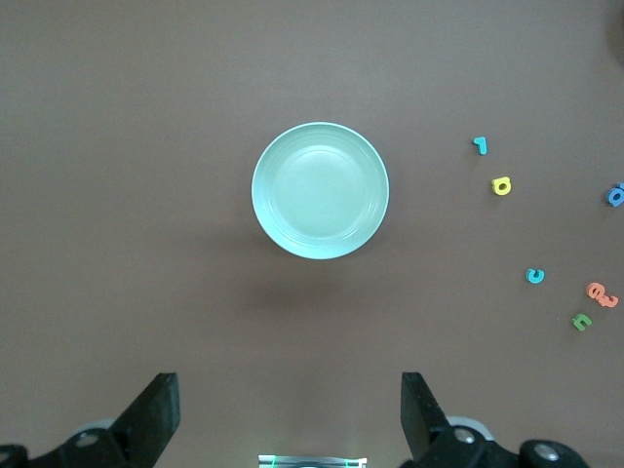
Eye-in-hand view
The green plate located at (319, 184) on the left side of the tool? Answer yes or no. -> No.
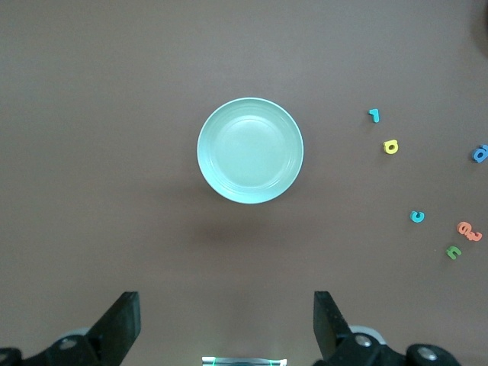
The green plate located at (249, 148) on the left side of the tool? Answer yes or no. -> No.
